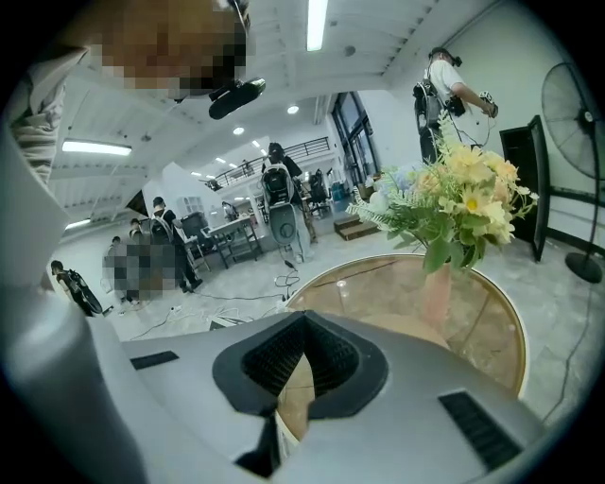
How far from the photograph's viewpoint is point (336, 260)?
1598 mm

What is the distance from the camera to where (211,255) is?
2.814 meters

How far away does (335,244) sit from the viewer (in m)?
2.069

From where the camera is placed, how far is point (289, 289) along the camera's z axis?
4.279 ft

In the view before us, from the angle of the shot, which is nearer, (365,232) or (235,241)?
(365,232)

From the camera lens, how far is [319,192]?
146.07 inches

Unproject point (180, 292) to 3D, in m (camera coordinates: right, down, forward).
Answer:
(-2.170, 0.895, 1.974)

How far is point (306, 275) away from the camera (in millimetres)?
1472

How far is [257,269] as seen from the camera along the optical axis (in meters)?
2.013

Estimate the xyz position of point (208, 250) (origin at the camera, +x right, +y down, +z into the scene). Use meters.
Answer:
(-2.205, 0.214, 2.958)

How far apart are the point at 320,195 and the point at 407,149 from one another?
233.1 cm

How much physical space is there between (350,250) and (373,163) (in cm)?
405.1

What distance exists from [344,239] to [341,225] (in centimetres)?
30.4

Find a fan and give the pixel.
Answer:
(571, 124)

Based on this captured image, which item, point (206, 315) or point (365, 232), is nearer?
point (206, 315)

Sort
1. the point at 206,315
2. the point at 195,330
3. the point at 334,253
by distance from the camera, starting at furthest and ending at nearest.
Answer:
the point at 334,253, the point at 206,315, the point at 195,330

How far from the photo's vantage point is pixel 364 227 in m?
2.079

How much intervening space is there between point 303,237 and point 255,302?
910 millimetres
